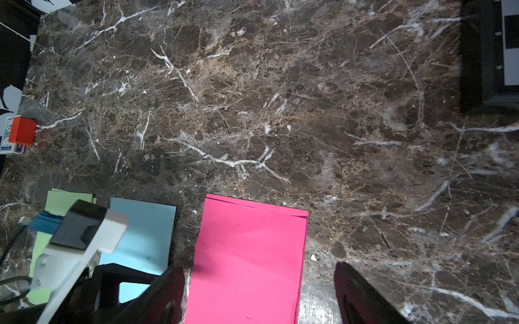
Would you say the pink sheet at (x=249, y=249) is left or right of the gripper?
left
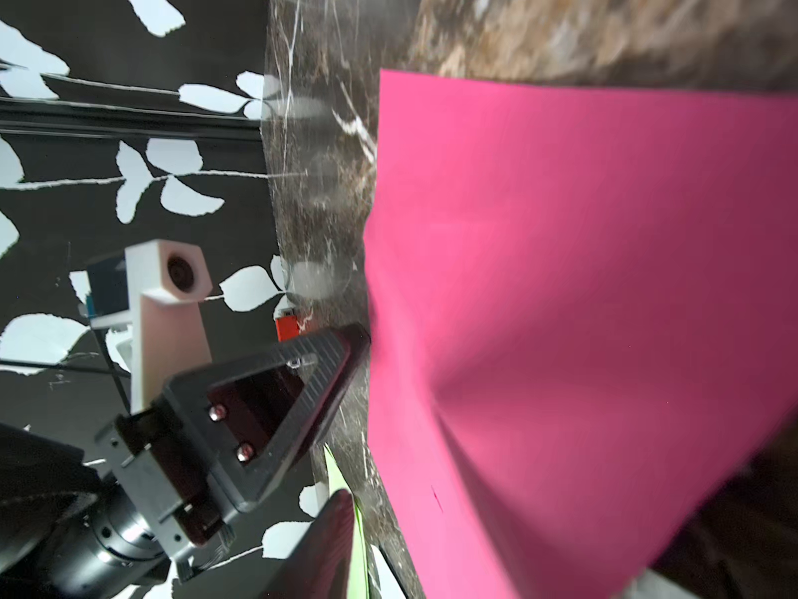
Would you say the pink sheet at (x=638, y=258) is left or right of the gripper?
right
